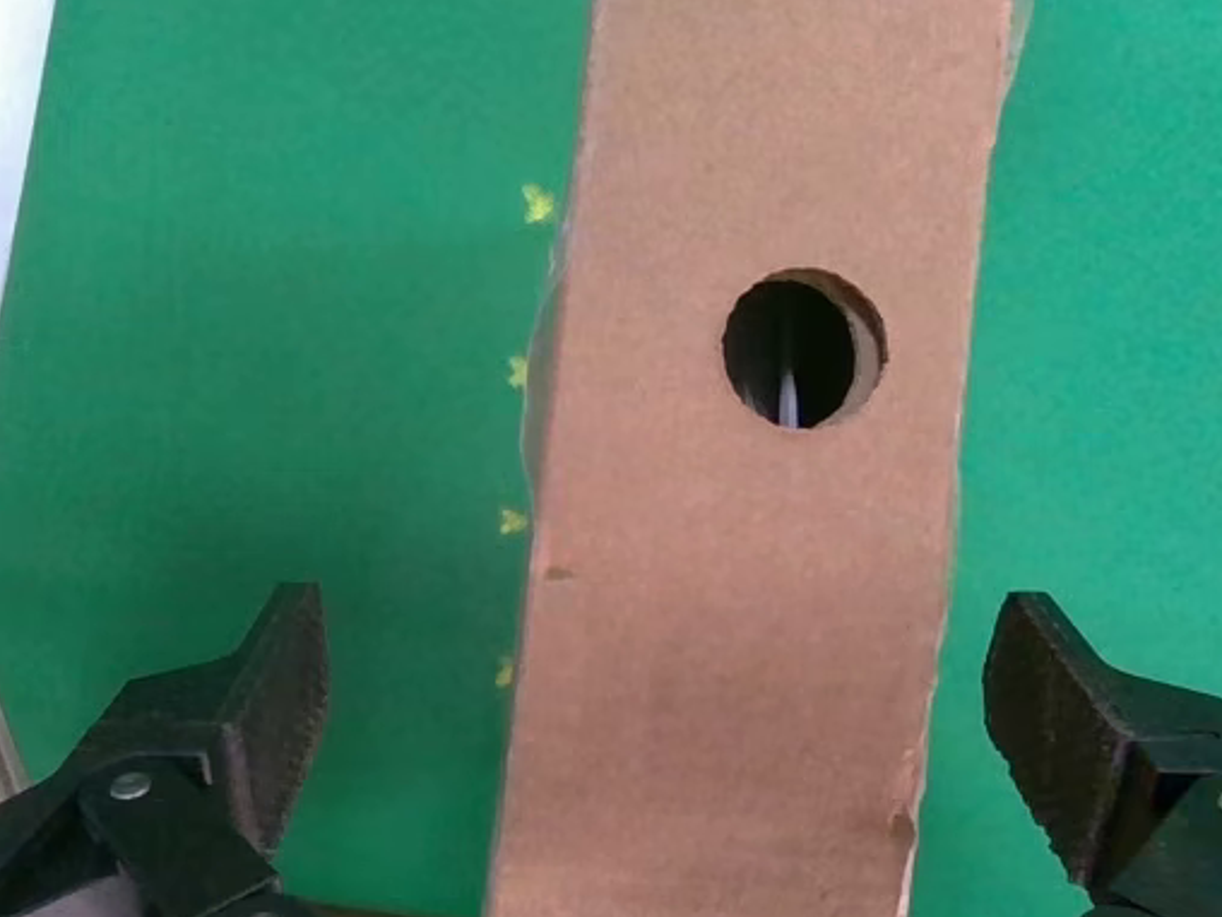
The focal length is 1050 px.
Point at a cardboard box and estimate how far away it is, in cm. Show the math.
Location: (730, 814)
Edge pixels: (535, 487), (951, 533)
Size in pixels = √((951 - 535)² + (533 - 487)²) = 419 px
Real size ≈ 5.2 cm
Distance from the camera = focal length × real size / size in pixels = 1050 × 5.2 / 419 = 13.0 cm
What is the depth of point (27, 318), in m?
0.371
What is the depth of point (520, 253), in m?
0.366
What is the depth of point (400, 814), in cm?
37.0
